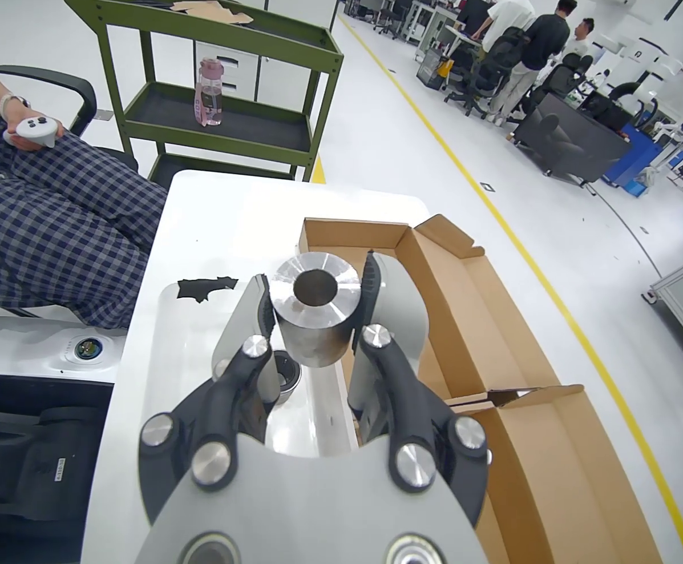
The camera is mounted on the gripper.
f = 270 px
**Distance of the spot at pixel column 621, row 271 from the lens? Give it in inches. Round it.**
77

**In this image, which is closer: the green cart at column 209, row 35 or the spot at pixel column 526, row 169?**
green cart at column 209, row 35

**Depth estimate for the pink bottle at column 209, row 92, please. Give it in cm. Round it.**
91

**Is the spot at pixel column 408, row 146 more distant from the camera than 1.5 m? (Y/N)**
Y

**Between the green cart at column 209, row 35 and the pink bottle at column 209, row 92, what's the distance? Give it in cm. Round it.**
32

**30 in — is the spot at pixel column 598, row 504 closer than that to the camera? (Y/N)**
Y

